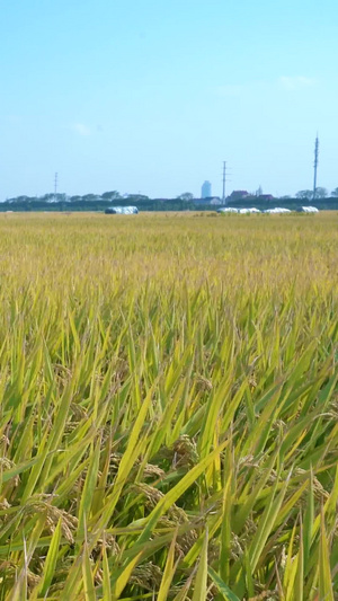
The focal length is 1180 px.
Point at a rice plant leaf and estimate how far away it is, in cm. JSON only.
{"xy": [51, 560], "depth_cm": 211.0}
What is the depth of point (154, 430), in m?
2.776
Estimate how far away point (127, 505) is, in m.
2.567
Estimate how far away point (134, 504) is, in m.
2.635
